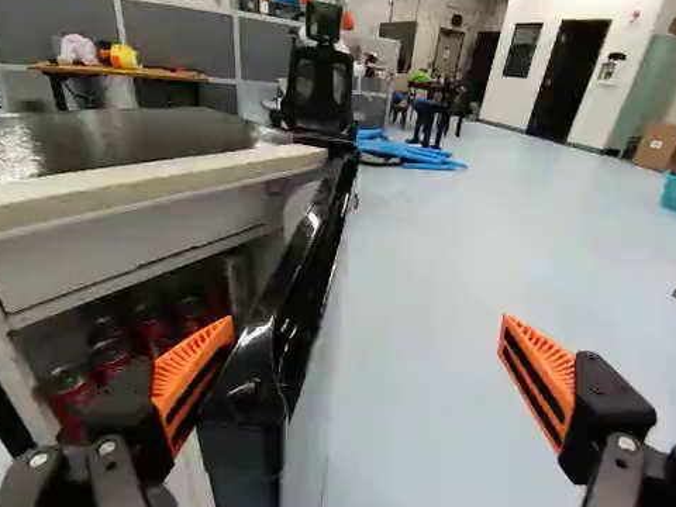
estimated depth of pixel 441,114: 4.16 m
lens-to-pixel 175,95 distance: 2.87 m
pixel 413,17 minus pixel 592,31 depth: 2.27 m
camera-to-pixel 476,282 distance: 1.69 m
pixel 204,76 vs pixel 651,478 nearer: pixel 651,478
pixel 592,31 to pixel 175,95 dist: 6.68 m
